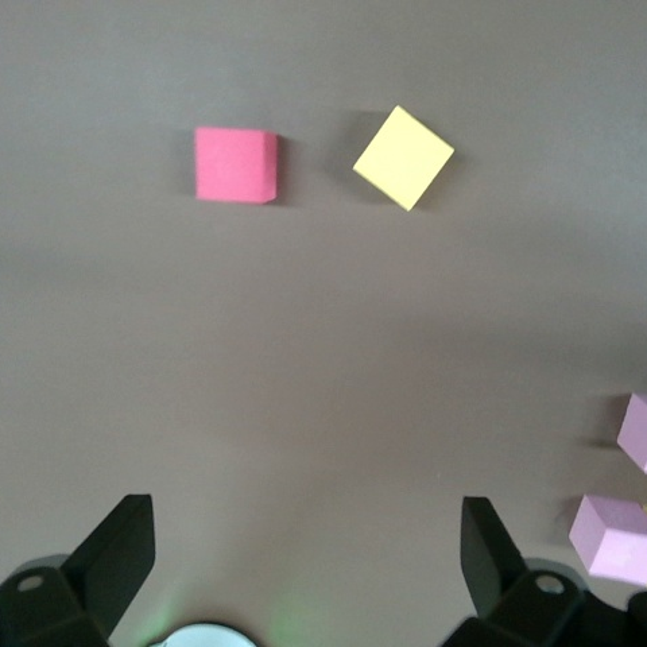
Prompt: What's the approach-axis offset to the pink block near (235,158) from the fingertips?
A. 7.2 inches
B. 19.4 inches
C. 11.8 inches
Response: C. 11.8 inches

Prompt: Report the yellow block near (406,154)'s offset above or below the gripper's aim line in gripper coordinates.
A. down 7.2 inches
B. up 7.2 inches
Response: B. up 7.2 inches

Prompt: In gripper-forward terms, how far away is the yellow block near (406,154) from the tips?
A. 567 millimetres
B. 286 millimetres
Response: B. 286 millimetres

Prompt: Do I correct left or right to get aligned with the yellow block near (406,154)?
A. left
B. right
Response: B. right

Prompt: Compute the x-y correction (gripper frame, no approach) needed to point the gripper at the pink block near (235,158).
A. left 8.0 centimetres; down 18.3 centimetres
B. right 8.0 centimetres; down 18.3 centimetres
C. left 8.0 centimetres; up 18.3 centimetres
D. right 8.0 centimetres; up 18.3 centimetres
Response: C. left 8.0 centimetres; up 18.3 centimetres

